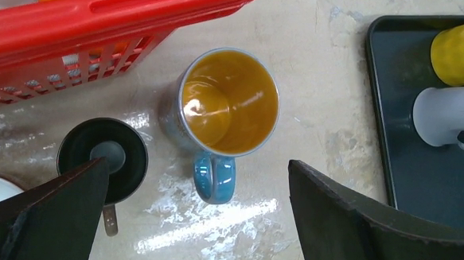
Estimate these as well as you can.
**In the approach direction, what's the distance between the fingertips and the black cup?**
102 millimeters.

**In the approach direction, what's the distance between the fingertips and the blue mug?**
153 millimeters.

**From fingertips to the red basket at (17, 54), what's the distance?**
87 millimeters.

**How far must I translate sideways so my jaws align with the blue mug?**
Right by 15 millimeters.

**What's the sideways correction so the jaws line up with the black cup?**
Left by 95 millimeters.

